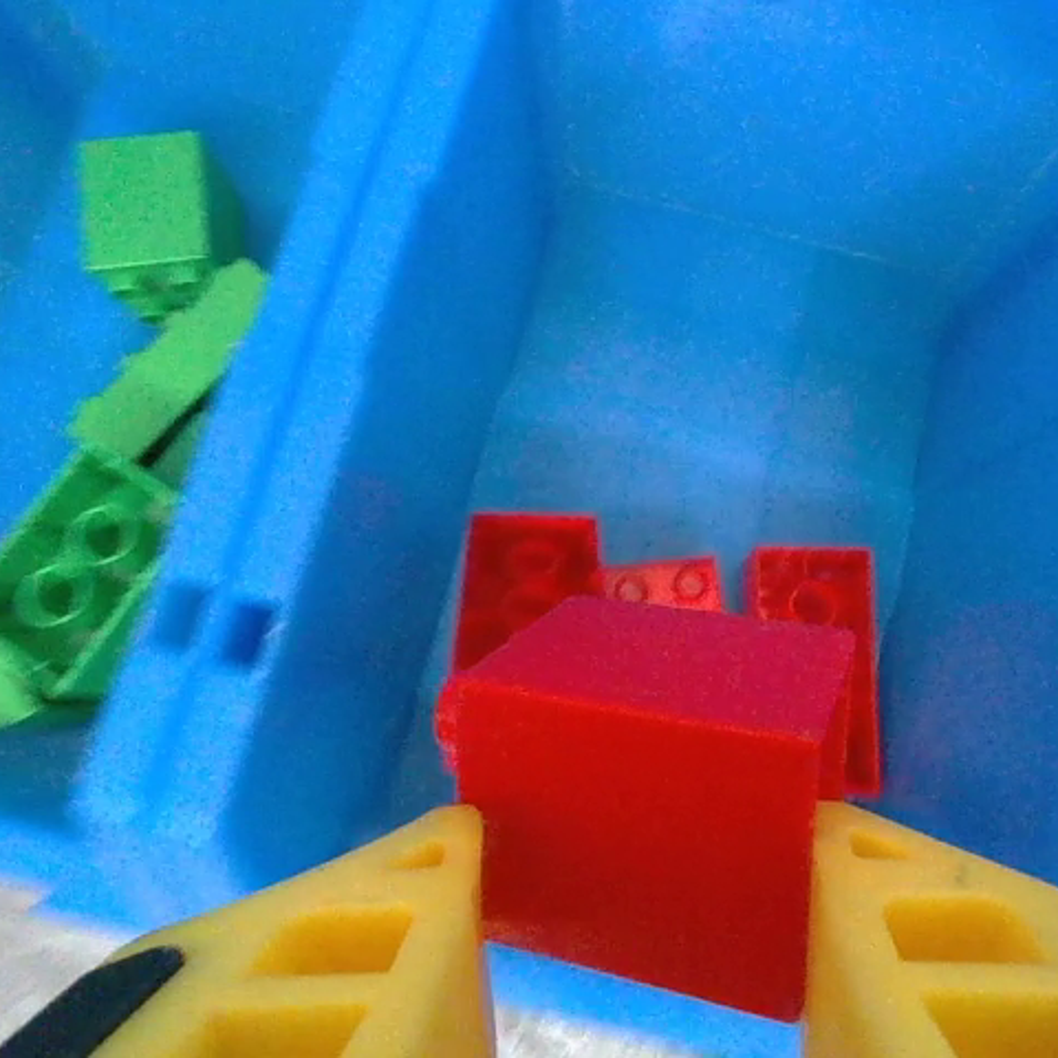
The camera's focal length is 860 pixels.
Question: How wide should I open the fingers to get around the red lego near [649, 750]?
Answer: 3.6 centimeters

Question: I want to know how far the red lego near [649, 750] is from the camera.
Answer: 8.3 centimeters

